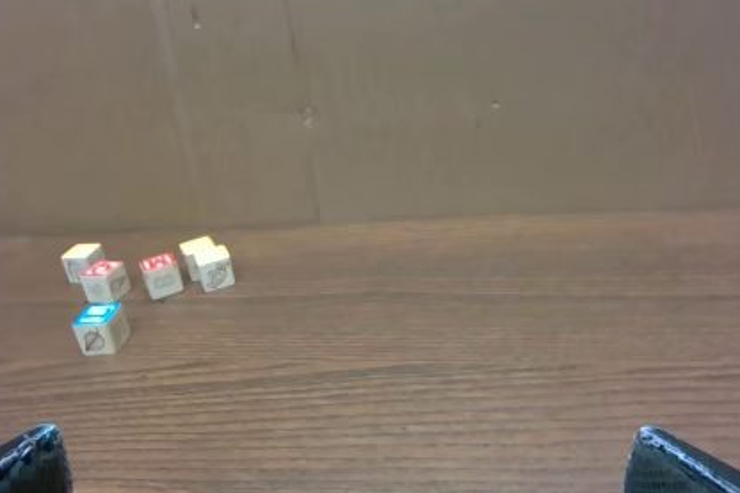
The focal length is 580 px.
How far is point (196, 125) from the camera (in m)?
0.634
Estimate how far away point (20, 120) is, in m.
0.674
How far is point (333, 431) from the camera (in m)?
0.358
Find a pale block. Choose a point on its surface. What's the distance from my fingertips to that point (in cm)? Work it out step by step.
Where the fingertips would meet: pixel (342, 459), depth ~ 9.5 cm
Pale block: pixel (105, 282), depth ~ 53.2 cm
Forward = object depth - fingertip depth = 53.2 - 9.5 = 43.7 cm
Right of the fingertips ~ -22.0 cm
Down from the fingertips ~ -0.2 cm
Total distance = sqrt(forward**2 + right**2 + down**2) = sqrt(43.7**2 + (-22.0)**2 + (-0.2)**2) = 48.9 cm
